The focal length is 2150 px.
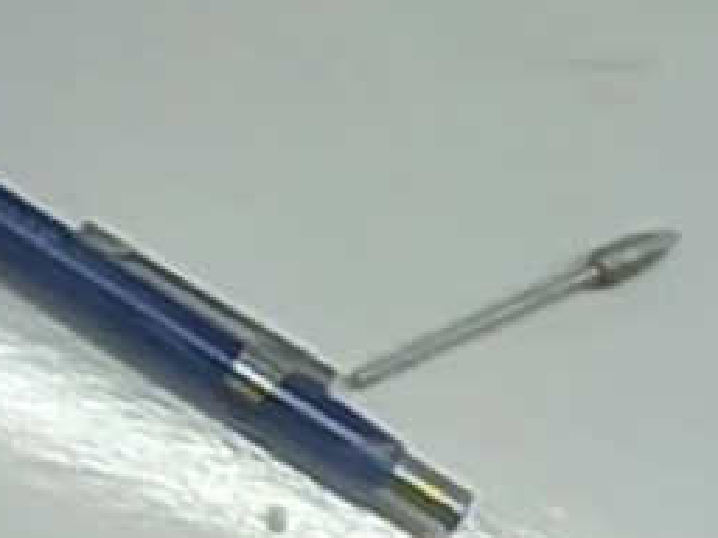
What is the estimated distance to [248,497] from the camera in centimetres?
26.5

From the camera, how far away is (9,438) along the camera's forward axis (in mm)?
265

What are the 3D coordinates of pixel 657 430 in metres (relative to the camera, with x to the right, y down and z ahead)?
(0.037, 0.020, 0.273)

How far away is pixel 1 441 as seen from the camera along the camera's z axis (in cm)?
26.5

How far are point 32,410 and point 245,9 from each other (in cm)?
6.5

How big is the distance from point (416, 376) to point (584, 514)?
0.027 m

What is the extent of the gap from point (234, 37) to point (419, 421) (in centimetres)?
6.2

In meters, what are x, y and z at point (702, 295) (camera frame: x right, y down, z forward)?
(0.044, 0.003, 0.278)

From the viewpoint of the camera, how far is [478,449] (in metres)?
0.268

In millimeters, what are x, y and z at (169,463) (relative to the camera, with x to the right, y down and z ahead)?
(-23, 24, 265)

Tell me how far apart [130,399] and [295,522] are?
0.025 meters

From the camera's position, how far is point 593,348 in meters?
0.275

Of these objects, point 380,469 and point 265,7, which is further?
point 265,7

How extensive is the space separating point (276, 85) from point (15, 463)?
2.52 inches

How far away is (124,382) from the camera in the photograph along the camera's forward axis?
266 millimetres

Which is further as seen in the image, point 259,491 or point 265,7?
point 265,7

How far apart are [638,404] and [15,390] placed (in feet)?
0.256

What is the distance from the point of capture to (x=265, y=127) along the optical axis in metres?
0.290

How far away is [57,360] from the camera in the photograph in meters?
0.266

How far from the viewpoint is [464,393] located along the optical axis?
270 mm
